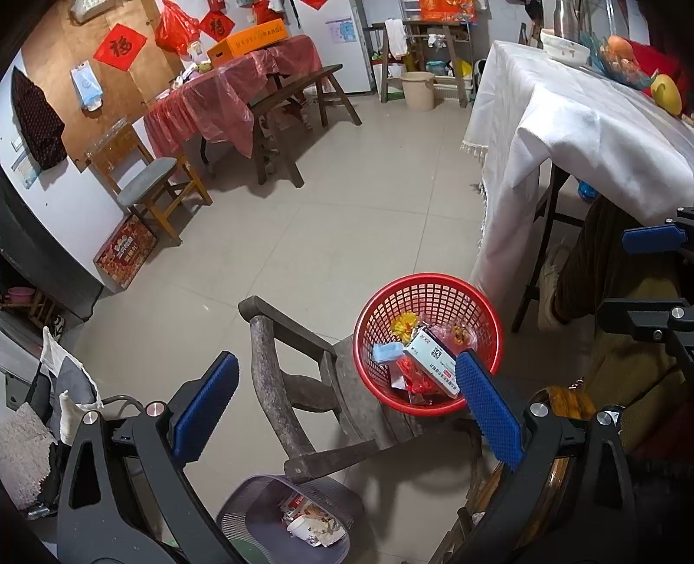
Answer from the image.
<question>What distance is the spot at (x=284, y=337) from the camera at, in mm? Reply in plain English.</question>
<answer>The depth of the spot at (x=284, y=337) is 393 mm.</answer>
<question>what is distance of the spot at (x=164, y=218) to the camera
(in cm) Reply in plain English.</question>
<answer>From the viewpoint of this photo, the spot at (x=164, y=218) is 119.5 cm away.</answer>
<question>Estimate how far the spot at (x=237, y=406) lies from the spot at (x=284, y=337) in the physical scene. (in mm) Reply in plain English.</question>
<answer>The estimated distance from the spot at (x=237, y=406) to the spot at (x=284, y=337) is 560 mm.</answer>
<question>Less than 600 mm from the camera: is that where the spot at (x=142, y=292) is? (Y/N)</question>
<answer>N</answer>
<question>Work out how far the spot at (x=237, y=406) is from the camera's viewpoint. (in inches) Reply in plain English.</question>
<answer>The camera is separated from the spot at (x=237, y=406) by 29.8 in.</answer>
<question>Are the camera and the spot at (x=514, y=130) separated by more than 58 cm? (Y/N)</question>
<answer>N</answer>
